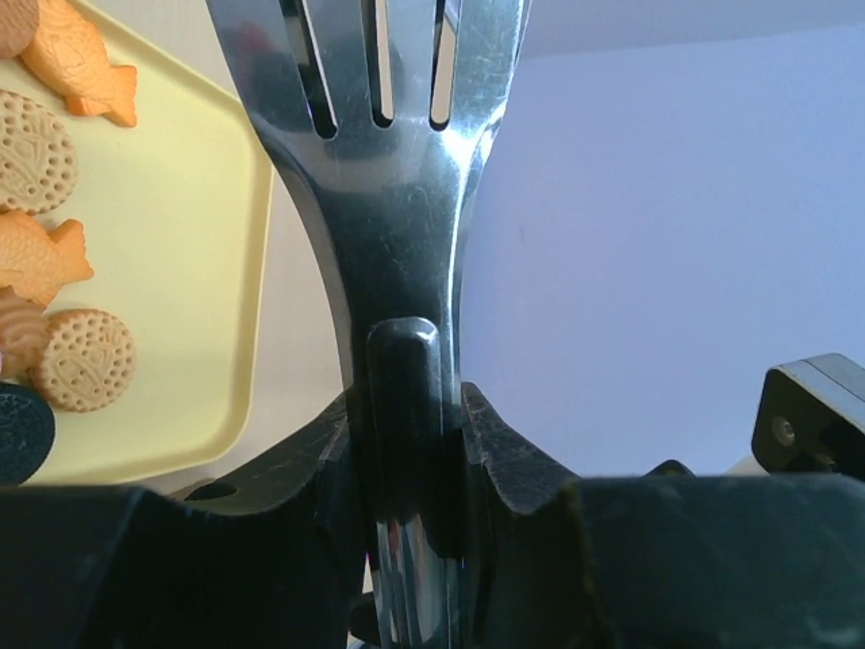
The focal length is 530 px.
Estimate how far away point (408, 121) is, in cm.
8.9
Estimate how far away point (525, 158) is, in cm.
76.0
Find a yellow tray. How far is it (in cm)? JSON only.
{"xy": [169, 202], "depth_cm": 29.2}
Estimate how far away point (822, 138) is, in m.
0.630
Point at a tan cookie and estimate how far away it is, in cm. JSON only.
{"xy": [37, 149], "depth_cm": 21.8}
